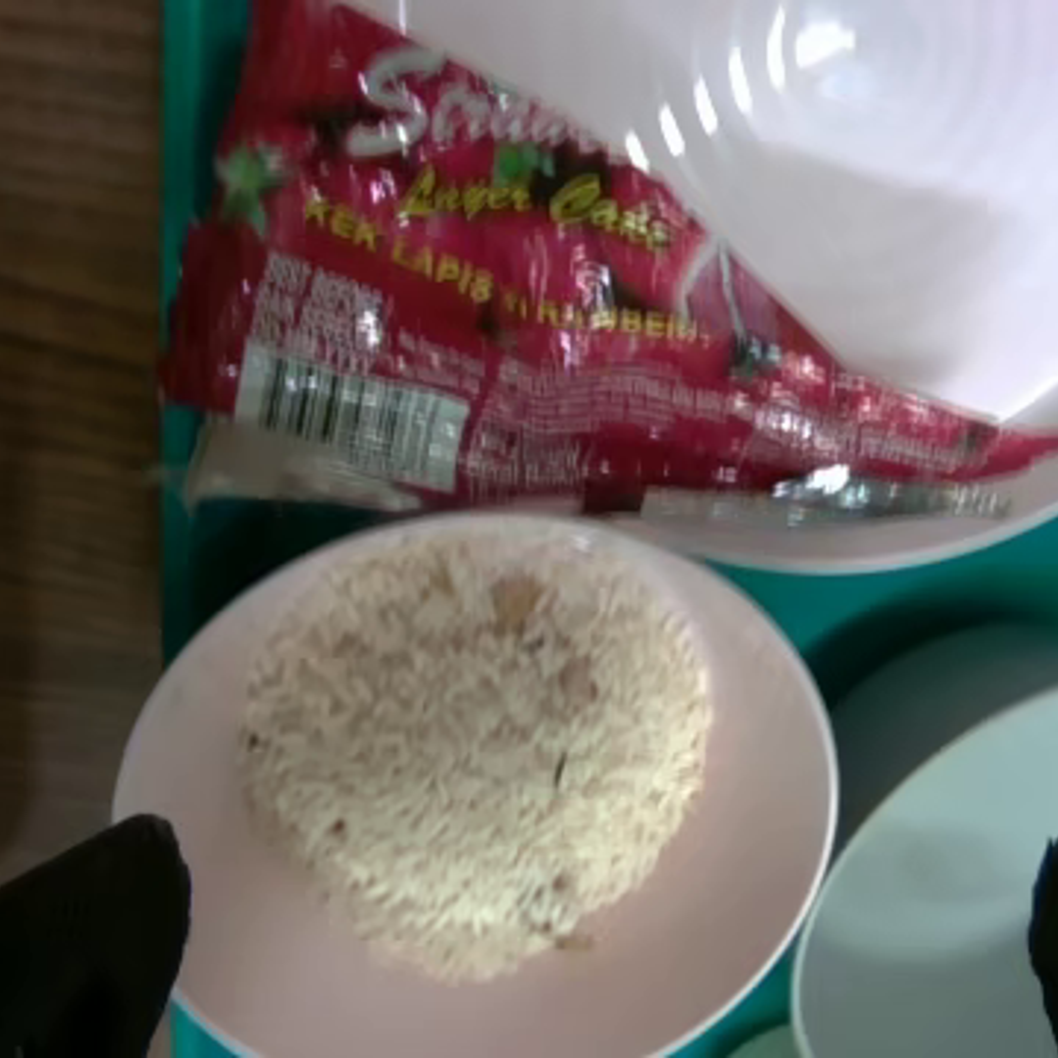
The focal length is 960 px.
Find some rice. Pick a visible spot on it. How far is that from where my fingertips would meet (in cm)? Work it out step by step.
Where the fingertips would meet: pixel (604, 869), depth ≈ 9.5 cm
Rice: pixel (477, 733), depth ≈ 18.9 cm
Ahead = object depth - fingertip depth = 18.9 - 9.5 = 9.4 cm
Right of the fingertips ≈ -2.6 cm
Down from the fingertips ≈ 0.6 cm
Distance = √(ahead² + right² + down²) = √(9.4² + (-2.6)² + 0.6²) = 9.8 cm
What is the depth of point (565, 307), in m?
0.133
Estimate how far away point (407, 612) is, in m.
0.183
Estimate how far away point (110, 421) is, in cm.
17.3
